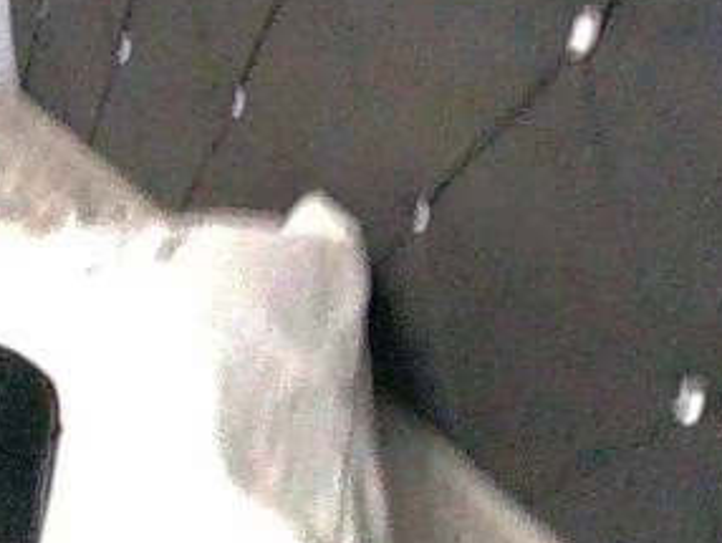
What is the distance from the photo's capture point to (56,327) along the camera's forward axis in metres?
0.621

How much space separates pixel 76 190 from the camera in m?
1.228

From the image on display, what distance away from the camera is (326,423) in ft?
1.921

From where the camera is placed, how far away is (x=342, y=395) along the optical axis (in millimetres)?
619

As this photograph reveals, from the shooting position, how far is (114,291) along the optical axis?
659 mm

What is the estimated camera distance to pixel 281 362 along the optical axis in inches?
24.30

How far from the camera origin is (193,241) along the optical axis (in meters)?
0.736

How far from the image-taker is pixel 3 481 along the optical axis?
0.275 ft
